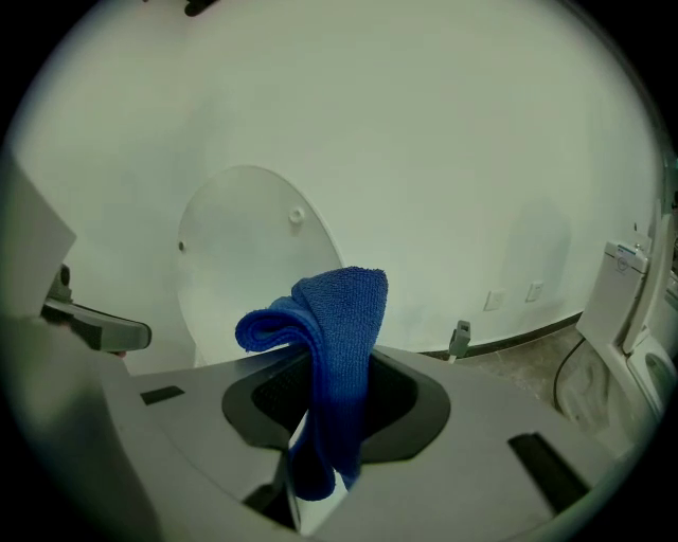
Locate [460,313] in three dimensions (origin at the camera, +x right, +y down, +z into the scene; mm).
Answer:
(491, 186, 549)

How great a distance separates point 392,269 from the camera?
20.61 inches

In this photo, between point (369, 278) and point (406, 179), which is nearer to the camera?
point (369, 278)

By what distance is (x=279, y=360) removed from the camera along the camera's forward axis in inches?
2.95

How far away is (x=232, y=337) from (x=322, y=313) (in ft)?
1.000

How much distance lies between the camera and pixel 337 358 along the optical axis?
8.3cm

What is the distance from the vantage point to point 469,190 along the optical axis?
0.372 meters

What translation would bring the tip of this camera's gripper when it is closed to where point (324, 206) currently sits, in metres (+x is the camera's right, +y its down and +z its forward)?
(-0.038, -0.239, 0.359)

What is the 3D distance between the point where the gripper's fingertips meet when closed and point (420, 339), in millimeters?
691

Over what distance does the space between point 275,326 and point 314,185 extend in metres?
0.448

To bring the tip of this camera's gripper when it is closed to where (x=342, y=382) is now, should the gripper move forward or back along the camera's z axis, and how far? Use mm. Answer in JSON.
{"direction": "back", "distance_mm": 23}

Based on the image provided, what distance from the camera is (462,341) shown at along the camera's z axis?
1.243 feet

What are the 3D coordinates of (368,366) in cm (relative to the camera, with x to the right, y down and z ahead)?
(1.7, 5.9, 8.6)

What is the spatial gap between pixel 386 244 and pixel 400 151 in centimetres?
27.4

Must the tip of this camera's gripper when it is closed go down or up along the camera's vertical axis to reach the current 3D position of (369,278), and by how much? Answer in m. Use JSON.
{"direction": "up", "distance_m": 0.046}

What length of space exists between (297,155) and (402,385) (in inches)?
21.30

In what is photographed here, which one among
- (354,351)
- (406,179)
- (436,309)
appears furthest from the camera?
(436,309)

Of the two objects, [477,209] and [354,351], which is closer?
[354,351]

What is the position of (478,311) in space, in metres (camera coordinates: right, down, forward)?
(0.578, 0.181, 0.532)

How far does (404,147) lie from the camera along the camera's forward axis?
0.361 metres

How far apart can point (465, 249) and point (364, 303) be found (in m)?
0.540

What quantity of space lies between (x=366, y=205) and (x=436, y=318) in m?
0.515

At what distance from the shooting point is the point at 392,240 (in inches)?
19.01

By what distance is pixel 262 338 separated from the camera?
9.6 cm

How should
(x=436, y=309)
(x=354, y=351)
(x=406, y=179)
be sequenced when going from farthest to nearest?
(x=436, y=309), (x=406, y=179), (x=354, y=351)

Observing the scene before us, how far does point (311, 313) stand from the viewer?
0.095 meters

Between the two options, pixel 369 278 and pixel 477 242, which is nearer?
pixel 369 278
